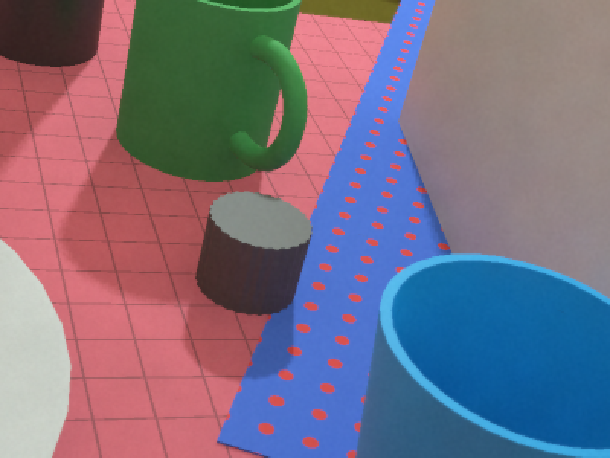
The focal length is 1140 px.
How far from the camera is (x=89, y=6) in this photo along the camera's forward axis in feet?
1.80

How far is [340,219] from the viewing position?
1.618ft

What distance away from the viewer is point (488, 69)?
47.8 centimetres

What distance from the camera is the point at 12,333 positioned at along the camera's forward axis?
1.169ft

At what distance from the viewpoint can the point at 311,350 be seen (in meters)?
0.41

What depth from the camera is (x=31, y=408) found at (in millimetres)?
328

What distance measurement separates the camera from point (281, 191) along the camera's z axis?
1.650 ft
